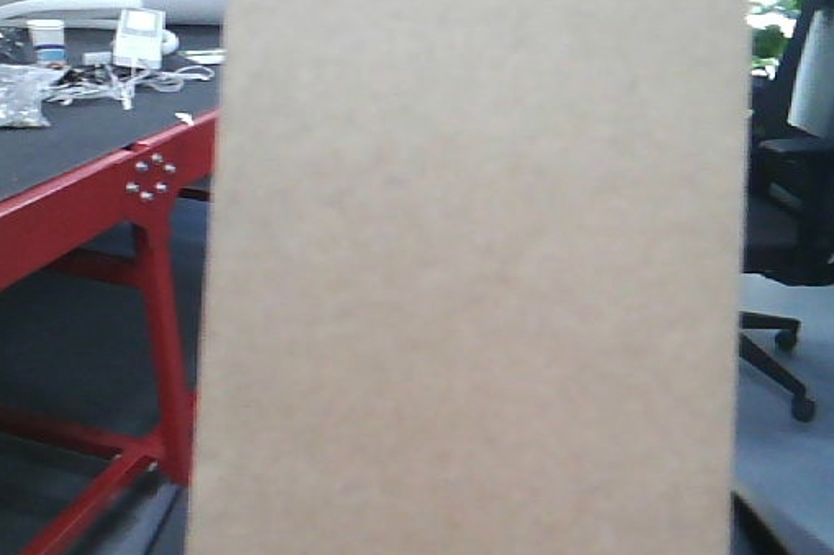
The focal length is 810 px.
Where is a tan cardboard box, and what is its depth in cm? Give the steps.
Location: (472, 342)
Opposite edges: (203, 331), (734, 353)
Size in the image = sqrt((734 - 203)^2 + (353 - 331)^2) = 531 px
True size: about 5.0 cm
Distance from the camera = focal length * true size / size in the image = 810 * 5.0 / 531 = 7.6 cm
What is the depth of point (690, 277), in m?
0.077
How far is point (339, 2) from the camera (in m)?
0.078
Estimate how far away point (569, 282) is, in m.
0.076
